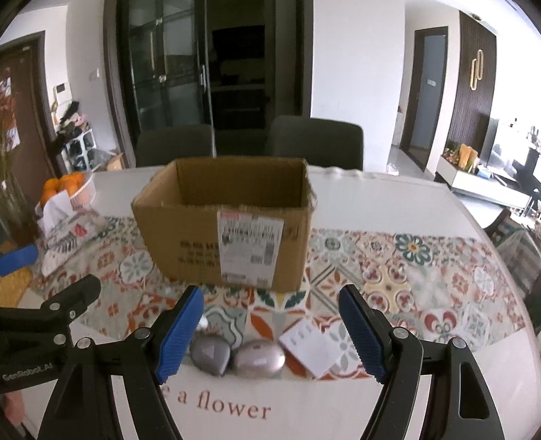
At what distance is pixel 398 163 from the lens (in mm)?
2669

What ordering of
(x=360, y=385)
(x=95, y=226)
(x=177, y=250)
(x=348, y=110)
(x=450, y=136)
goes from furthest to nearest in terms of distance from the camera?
(x=450, y=136) > (x=348, y=110) > (x=95, y=226) > (x=177, y=250) > (x=360, y=385)

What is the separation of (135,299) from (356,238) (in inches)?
17.01

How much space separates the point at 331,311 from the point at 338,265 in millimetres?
95

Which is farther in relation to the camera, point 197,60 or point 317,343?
point 197,60

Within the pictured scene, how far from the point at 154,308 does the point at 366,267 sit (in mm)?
370

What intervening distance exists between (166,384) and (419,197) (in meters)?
0.736

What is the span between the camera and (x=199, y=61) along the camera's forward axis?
4.004 ft

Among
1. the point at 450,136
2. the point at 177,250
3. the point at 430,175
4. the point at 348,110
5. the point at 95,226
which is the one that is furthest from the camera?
the point at 430,175

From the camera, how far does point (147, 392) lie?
0.043 metres

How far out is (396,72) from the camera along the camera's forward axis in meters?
1.047

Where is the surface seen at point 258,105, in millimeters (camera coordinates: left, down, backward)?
(174, -1661, -2910)

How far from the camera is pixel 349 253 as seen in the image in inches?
15.55

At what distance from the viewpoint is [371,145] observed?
1.420 m

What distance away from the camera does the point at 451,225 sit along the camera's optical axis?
458 mm

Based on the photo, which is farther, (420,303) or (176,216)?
(420,303)

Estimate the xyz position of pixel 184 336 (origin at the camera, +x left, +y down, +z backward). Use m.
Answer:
(0.038, 0.051, -0.084)

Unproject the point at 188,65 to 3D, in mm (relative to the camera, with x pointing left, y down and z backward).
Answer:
(594, -1132, -1256)

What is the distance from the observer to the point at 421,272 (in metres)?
0.348

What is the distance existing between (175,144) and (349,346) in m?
0.813

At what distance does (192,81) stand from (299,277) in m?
1.633

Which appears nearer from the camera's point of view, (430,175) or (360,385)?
(360,385)

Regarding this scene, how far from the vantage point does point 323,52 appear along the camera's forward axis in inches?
41.50
